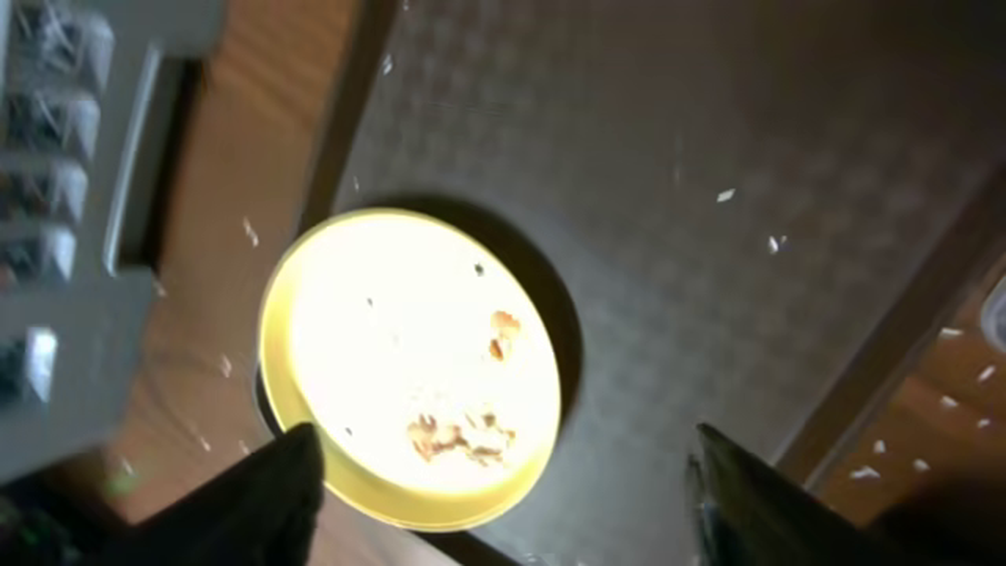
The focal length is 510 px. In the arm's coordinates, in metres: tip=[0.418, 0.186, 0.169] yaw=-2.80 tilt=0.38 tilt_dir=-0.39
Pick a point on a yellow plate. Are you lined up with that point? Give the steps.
Yellow plate: pixel (385, 261)
Where the gripper would land: (598, 291)
Error right in the image ≈ -0.119 m
Error up in the image ≈ 0.011 m
Image right, in the arm's axes = (cos(yaw), sin(yaw)) = (cos(-2.80), sin(-2.80)) = (-0.942, -0.335)
Image up, in the arm's axes = (-sin(yaw), cos(yaw)) = (0.335, -0.942)
Move = error right × image right + error up × image up = -0.119 × (-0.942, -0.335) + 0.011 × (0.335, -0.942) = (0.116, 0.030) m
Target = tip + move = (0.418, 0.186) + (0.116, 0.030) = (0.534, 0.216) m
Distance to move = √(0.116² + 0.030²) = 0.120 m
Lined up (within 0.02 m)? 0.120 ≥ 0.02, so no
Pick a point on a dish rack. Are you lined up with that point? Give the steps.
Dish rack: pixel (99, 54)
Where the gripper would land: (598, 291)
Error right in the image ≈ -0.251 m
Error up in the image ≈ 0.119 m
Image right, in the arm's axes = (cos(yaw), sin(yaw)) = (cos(-2.80), sin(-2.80)) = (-0.942, -0.335)
Image up, in the arm's axes = (-sin(yaw), cos(yaw)) = (0.335, -0.942)
Move = error right × image right + error up × image up = -0.251 × (-0.942, -0.335) + 0.119 × (0.335, -0.942) = (0.276, -0.028) m
Target = tip + move = (0.418, 0.186) + (0.276, -0.028) = (0.694, 0.158) m
Distance to move = √(0.276² + (-0.028)²) = 0.277 m
Lined up (within 0.02 m)? 0.277 ≥ 0.02, so no
